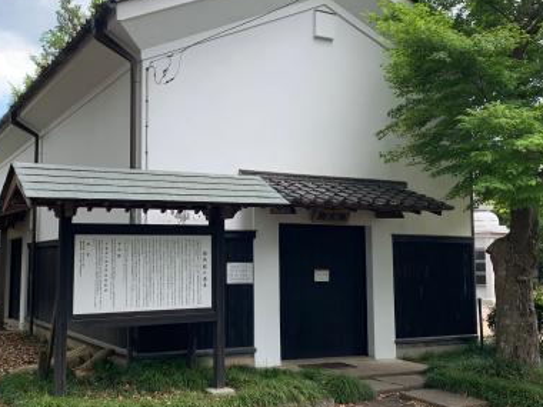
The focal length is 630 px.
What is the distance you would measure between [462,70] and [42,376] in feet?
20.4

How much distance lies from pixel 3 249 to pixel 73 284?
9399 millimetres

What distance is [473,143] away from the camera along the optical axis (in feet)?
23.5

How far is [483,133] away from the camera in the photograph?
701 centimetres

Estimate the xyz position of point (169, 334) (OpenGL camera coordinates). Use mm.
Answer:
(-1356, -1741, -8307)

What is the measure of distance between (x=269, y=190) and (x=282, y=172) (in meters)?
1.89

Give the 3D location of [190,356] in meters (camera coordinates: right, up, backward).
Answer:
(-1.03, -1.95, -8.02)

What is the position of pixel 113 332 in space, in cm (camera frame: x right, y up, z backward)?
(-216, -176, -855)

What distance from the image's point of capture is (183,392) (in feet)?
23.5

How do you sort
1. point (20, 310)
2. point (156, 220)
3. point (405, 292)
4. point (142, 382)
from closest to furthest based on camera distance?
point (142, 382) → point (156, 220) → point (405, 292) → point (20, 310)

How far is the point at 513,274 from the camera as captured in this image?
28.2 ft

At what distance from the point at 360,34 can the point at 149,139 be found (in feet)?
13.9

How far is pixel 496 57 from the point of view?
7.46 m

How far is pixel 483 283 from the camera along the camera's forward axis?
21965mm

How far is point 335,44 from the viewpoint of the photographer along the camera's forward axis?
33.8 ft

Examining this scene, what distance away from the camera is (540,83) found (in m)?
7.74

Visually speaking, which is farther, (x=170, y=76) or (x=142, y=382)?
(x=170, y=76)

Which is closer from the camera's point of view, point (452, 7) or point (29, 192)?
point (29, 192)

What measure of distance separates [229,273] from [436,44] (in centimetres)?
396

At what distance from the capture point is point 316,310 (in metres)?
9.92

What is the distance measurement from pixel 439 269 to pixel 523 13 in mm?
4397

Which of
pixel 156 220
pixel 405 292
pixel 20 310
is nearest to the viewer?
pixel 156 220

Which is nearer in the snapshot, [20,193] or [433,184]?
[20,193]
